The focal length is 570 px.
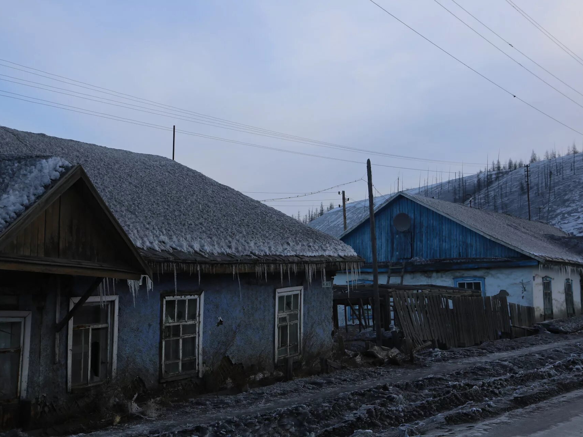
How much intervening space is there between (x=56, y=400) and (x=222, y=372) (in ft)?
10.7

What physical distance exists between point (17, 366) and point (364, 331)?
11.1 meters

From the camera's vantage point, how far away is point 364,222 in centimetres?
2802

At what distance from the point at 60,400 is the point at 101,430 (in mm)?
784

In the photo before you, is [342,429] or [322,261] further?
[322,261]

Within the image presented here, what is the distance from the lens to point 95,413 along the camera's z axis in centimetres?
777

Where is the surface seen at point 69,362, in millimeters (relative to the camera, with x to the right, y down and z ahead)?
(-3009, 1948, 7633)

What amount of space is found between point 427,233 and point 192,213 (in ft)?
55.6

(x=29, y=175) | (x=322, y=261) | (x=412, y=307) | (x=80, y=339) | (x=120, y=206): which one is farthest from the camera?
(x=412, y=307)

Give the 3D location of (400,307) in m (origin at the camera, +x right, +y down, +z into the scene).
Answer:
(2.81, 2.31, 14.77)

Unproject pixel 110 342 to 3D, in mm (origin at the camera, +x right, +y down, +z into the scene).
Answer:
(-2656, 1822, 8288)

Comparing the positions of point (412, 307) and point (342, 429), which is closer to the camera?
point (342, 429)

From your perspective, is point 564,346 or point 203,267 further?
point 564,346

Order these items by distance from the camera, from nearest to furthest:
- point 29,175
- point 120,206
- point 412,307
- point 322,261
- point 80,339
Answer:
1. point 29,175
2. point 80,339
3. point 120,206
4. point 322,261
5. point 412,307

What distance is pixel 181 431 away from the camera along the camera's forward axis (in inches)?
265

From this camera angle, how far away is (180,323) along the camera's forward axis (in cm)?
951

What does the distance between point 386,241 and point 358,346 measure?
13.2 meters

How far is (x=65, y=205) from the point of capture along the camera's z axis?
6.95m

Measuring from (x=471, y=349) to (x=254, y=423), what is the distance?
10.1 metres

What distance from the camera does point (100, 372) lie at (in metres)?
8.18

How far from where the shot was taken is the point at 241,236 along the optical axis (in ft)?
36.3

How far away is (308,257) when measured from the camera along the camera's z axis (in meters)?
12.0

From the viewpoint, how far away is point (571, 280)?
26.8 m
